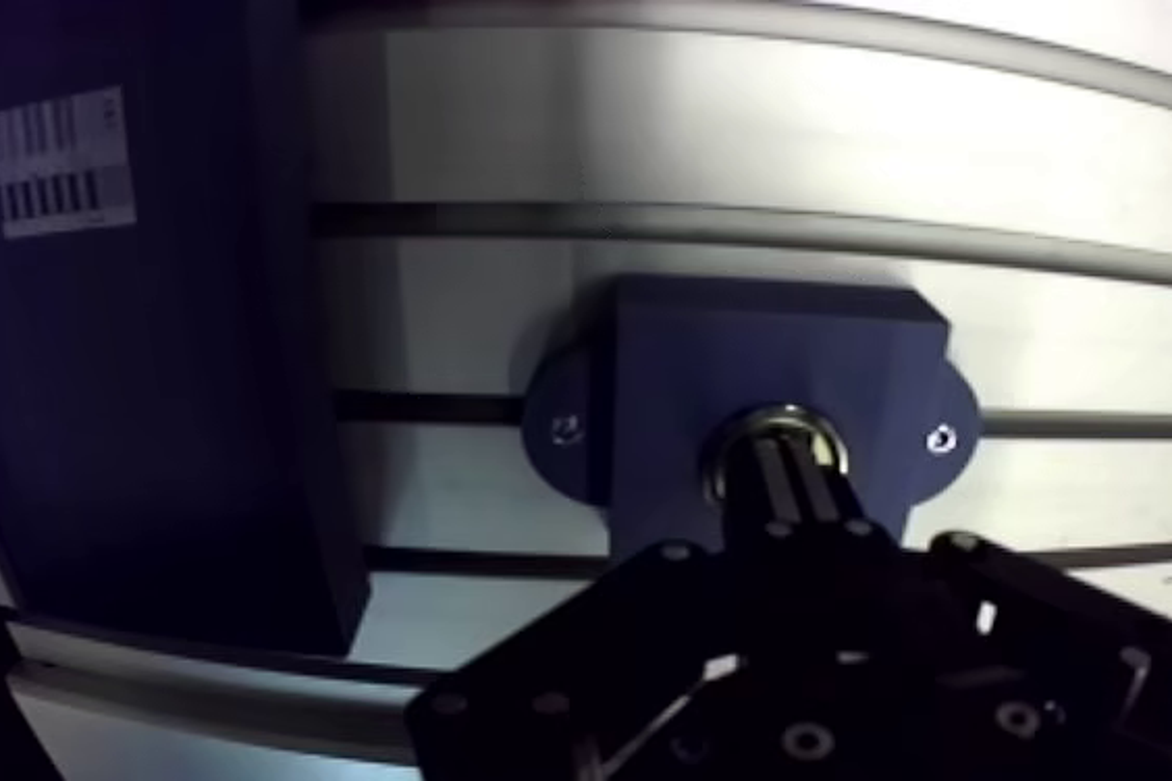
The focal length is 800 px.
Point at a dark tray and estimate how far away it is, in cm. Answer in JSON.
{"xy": [136, 374], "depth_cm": 18.7}
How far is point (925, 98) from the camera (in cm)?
16.8
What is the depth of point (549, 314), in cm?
19.1
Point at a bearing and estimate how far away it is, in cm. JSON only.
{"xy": [767, 422], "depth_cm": 17.3}
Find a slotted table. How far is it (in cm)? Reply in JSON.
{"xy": [1135, 227], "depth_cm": 18.1}
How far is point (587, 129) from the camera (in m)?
0.171
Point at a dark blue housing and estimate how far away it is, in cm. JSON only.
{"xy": [657, 374], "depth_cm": 17.2}
